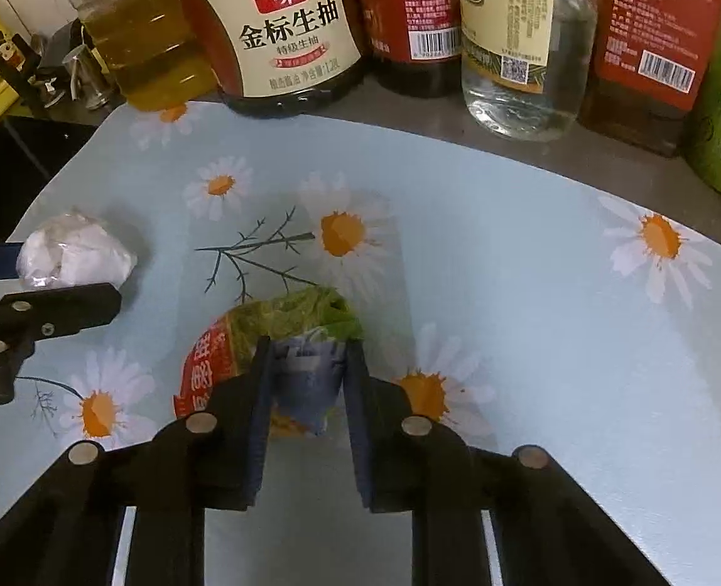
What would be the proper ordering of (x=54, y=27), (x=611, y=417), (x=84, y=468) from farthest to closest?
1. (x=54, y=27)
2. (x=611, y=417)
3. (x=84, y=468)

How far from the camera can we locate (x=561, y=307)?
0.13m

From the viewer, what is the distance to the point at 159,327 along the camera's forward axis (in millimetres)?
152

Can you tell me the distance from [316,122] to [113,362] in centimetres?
16.3

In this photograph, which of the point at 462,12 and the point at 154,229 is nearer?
the point at 462,12

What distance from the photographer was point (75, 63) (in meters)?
0.22

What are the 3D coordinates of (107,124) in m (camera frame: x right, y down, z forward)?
(-0.203, -0.136, 0.242)

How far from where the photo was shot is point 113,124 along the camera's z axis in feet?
0.79

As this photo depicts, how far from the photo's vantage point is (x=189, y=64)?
214mm

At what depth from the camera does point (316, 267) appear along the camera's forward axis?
156mm

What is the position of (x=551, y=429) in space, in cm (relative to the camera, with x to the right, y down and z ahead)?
(6.6, 4.7, 11.4)

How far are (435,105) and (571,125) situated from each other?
0.08m

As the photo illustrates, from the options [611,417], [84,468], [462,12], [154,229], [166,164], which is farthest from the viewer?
[166,164]

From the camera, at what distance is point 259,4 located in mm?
138

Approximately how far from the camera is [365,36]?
183 mm

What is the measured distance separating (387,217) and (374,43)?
0.340 feet

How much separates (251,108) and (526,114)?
0.15 metres

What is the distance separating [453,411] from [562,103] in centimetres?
14.4

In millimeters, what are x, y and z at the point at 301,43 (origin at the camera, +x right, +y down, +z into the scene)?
(-26, -125, 162)

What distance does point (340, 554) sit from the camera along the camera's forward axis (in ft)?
0.35

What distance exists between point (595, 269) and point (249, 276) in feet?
0.48

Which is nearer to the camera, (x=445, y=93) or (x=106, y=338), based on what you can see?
(x=106, y=338)

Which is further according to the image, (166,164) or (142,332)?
(166,164)
